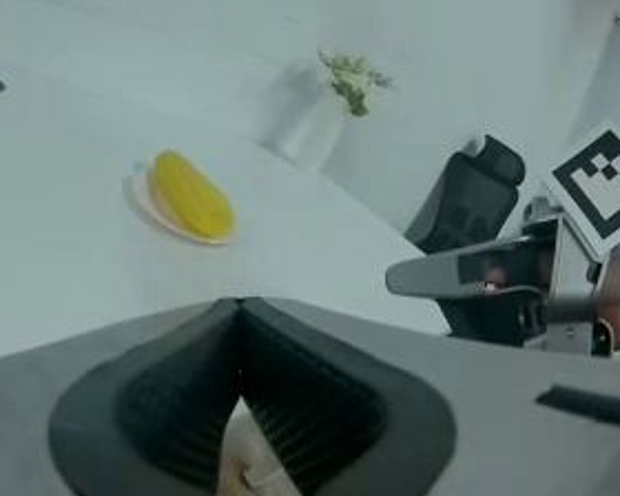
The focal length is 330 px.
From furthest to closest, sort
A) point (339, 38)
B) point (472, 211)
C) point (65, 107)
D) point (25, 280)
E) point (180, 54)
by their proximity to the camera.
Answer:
1. point (472, 211)
2. point (339, 38)
3. point (180, 54)
4. point (65, 107)
5. point (25, 280)

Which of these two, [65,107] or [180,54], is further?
[180,54]

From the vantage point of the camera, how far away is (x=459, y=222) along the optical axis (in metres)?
1.866

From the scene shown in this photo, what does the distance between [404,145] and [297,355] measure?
53.06 inches

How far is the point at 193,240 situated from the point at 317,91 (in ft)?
2.257

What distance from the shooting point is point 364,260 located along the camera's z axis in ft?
1.802

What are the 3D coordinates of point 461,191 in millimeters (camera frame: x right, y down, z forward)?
(821, -268, 1791)

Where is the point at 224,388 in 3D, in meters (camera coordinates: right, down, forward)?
(-0.026, 0.047, 0.109)

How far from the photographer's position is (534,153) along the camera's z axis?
2.285 m

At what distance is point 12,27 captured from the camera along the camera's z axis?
0.344 m

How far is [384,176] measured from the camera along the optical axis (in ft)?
4.445

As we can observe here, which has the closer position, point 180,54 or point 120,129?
point 120,129

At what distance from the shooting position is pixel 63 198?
270 millimetres

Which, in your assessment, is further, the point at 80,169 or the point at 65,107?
the point at 65,107

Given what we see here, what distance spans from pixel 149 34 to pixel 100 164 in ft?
1.167

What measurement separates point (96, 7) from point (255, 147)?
1.620 ft

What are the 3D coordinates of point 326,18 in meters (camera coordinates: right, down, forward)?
(0.067, -0.574, 0.729)

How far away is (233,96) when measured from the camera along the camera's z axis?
718 mm

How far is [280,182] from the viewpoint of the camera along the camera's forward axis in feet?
2.161

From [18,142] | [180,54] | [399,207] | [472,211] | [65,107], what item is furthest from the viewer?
[472,211]

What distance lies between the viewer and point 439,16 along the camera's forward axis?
98.6 centimetres

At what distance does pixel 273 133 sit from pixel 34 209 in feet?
2.327

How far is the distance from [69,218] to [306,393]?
0.278 metres
